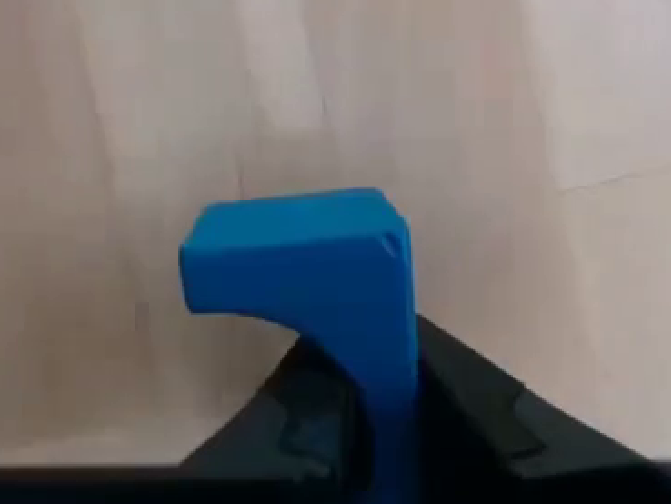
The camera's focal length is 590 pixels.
### In the actual world, the spot at pixel (x=640, y=86) is how far from the blue block @ (x=310, y=279)?
My estimate is 10.3 centimeters.

### Estimate how far from the lens the blue block @ (x=310, y=279) is.
Somewhere near 7.8 centimeters.

### What is the Euclidean distance between the spot at pixel (x=193, y=77) and the spot at pixel (x=499, y=412)?
It's about 9.4 centimeters.

### depth from camera for the spot at pixel (x=640, y=86)
Somewhere near 13.7 centimeters.

